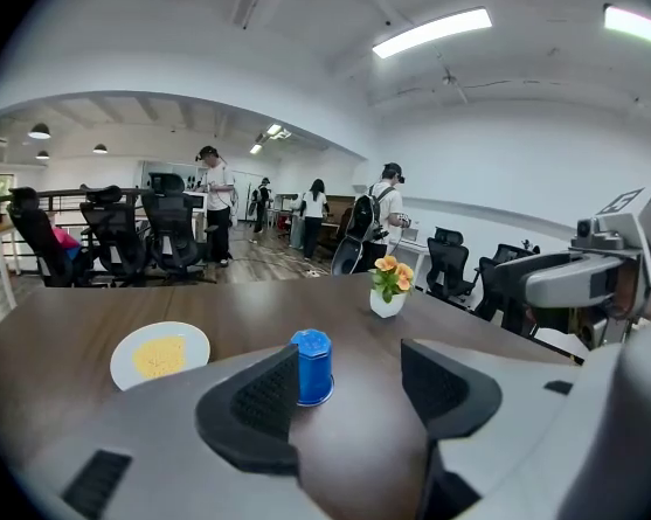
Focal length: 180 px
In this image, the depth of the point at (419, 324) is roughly 39cm.
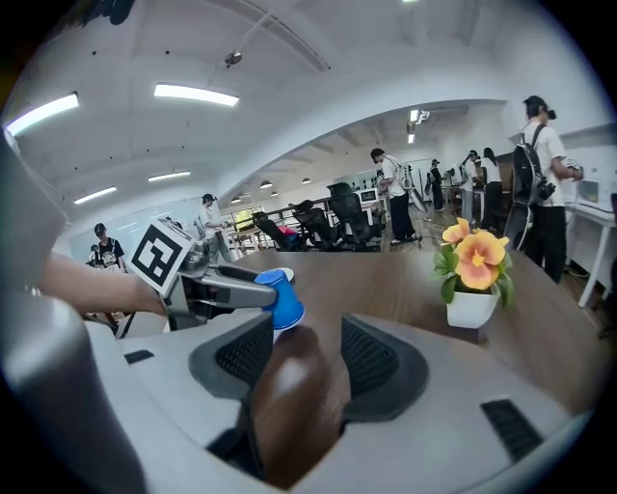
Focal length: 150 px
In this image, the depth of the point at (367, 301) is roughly 26cm.
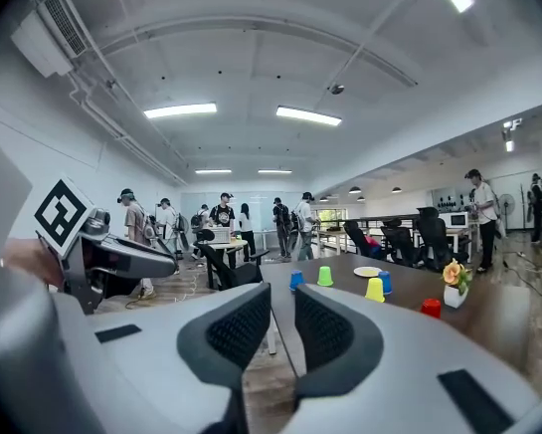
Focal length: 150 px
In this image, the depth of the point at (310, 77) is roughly 204cm.
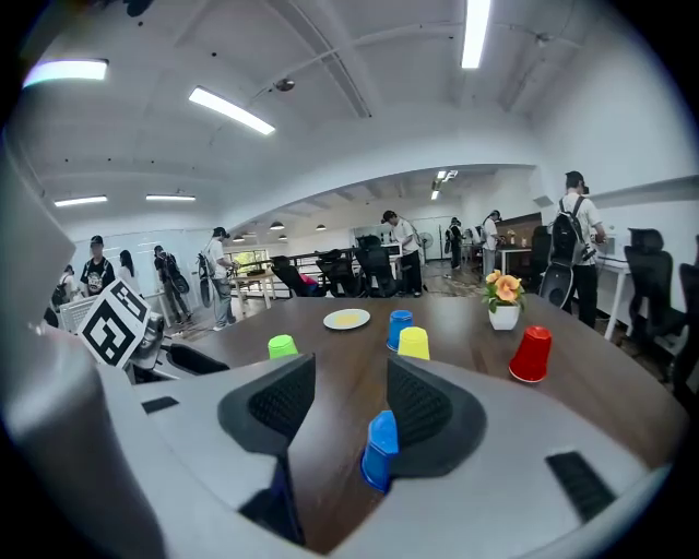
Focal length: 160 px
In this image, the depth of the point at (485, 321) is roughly 38cm.
